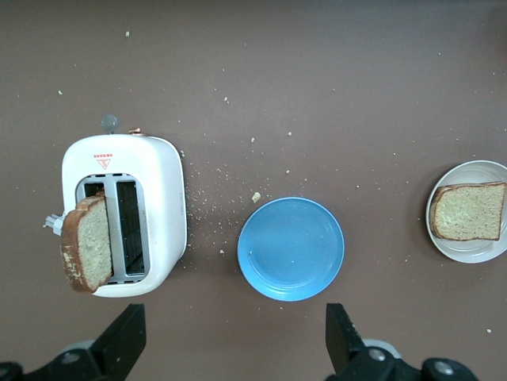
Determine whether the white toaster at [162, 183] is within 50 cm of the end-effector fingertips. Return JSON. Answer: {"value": true}
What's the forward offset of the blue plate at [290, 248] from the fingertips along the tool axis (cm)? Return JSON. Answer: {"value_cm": 41.4}
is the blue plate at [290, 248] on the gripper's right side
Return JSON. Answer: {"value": true}
